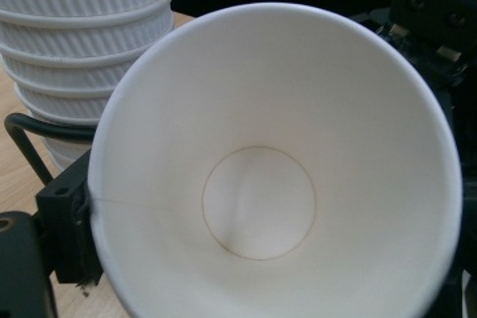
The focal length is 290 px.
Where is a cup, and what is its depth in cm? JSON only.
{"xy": [265, 185], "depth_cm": 12.7}
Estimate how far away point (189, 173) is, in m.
0.114
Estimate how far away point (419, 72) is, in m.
0.148
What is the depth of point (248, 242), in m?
0.121
